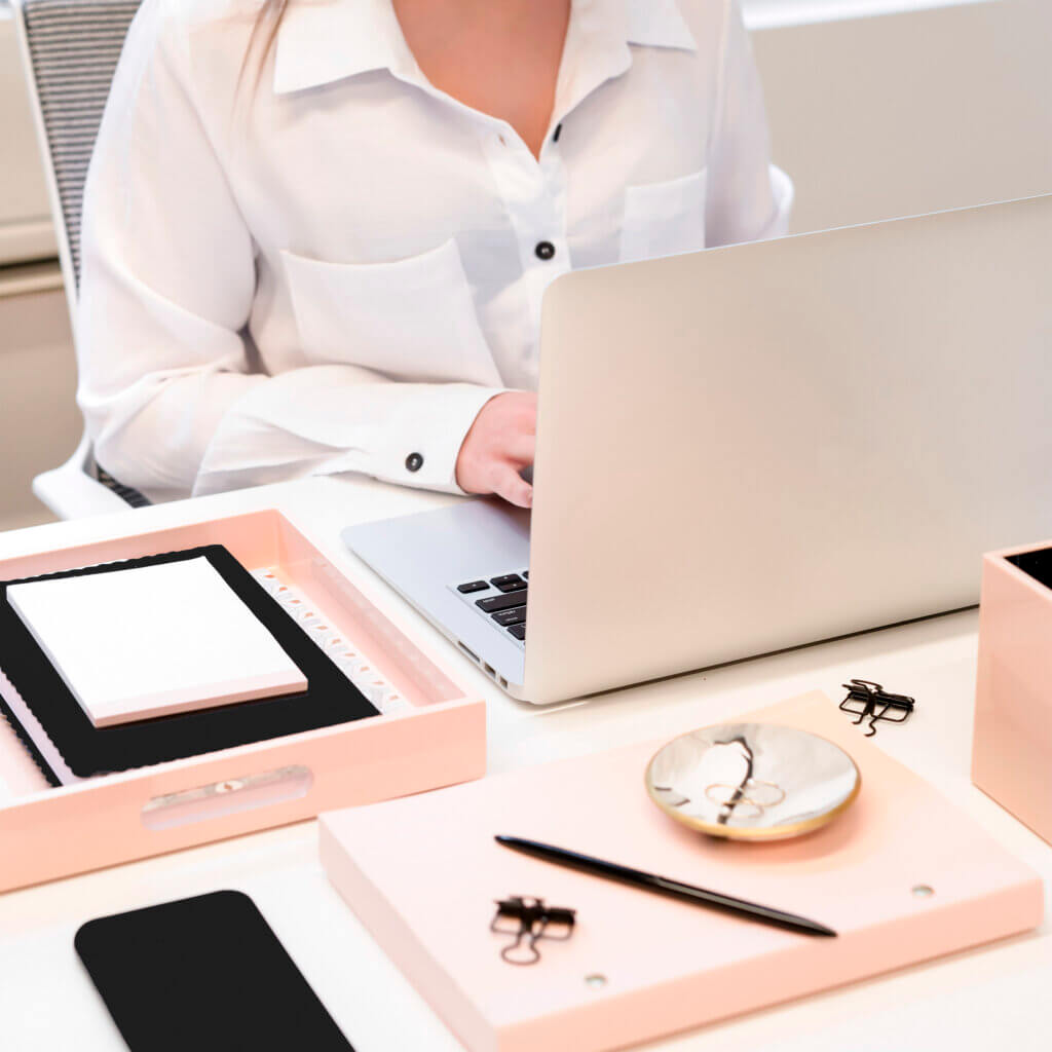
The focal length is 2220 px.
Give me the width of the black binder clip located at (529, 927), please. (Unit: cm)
About 3.3 cm

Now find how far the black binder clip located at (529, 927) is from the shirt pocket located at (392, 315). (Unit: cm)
About 70.2 cm

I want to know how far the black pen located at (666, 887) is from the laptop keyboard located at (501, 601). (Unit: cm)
About 26.0 cm

